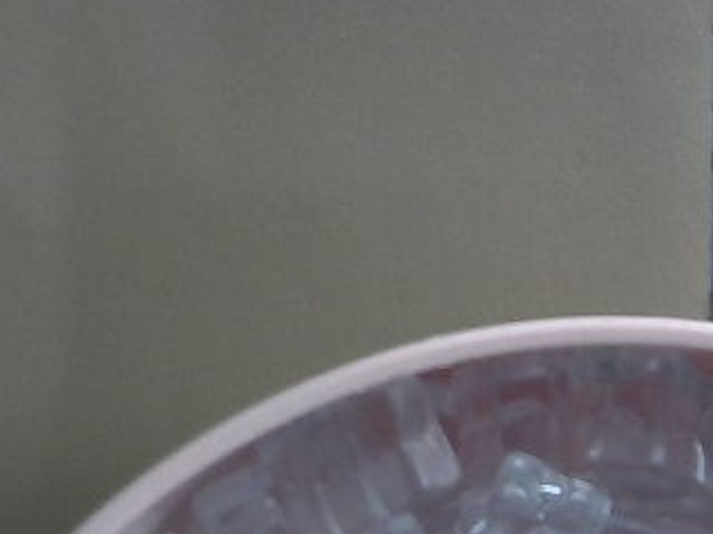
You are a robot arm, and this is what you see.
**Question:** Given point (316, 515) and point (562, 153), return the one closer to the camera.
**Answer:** Point (316, 515).

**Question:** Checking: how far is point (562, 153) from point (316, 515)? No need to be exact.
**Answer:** 0.10 m.

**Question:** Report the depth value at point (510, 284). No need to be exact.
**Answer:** 0.23 m.

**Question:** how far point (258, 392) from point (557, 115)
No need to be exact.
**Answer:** 0.09 m.

